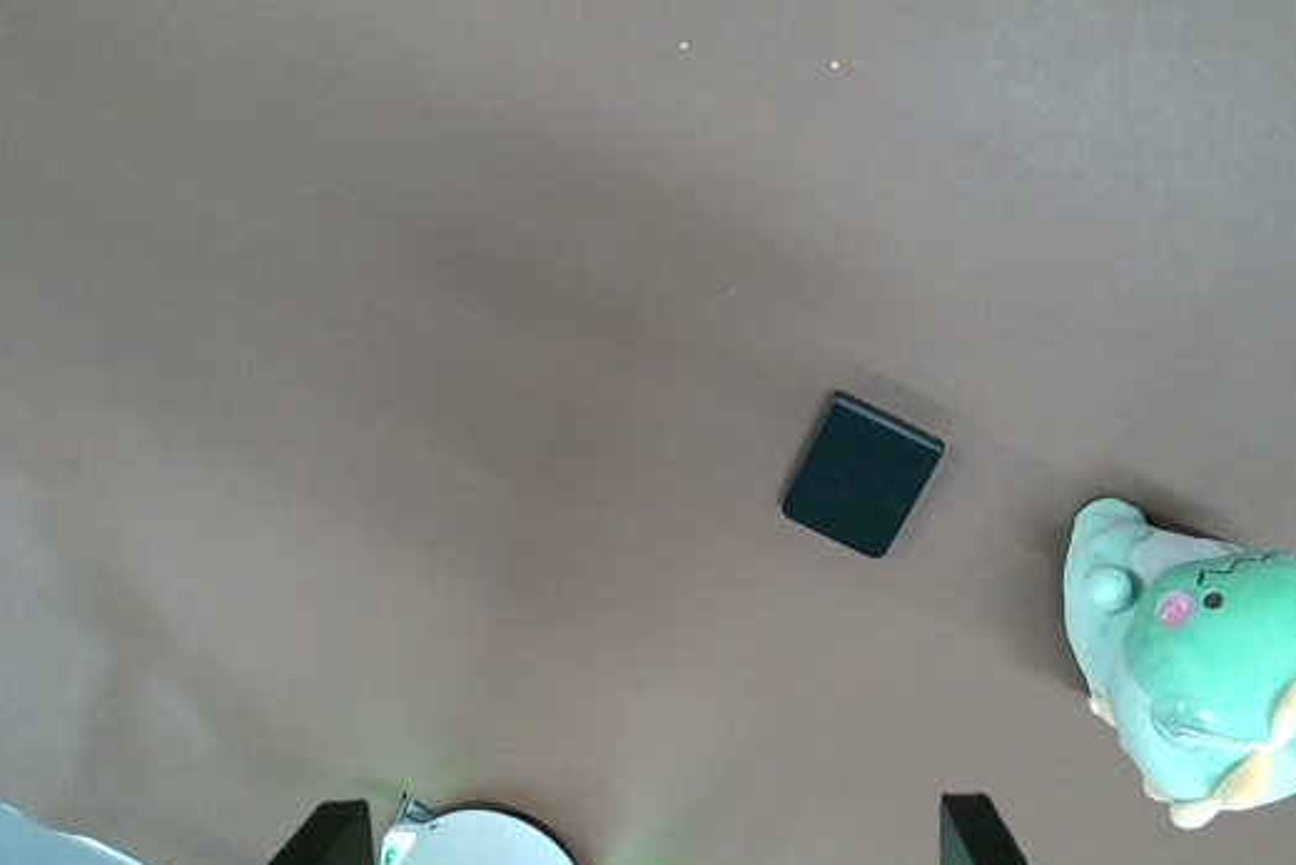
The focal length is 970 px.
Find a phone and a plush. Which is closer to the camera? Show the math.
Phone: pixel (866, 474), depth ≈ 58.0 cm
Plush: pixel (1215, 674), depth ≈ 41.2 cm
Depths: 41.2 < 58.0
Answer: plush
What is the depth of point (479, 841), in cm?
70.8
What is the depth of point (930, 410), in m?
0.57
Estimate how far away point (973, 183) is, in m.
0.52
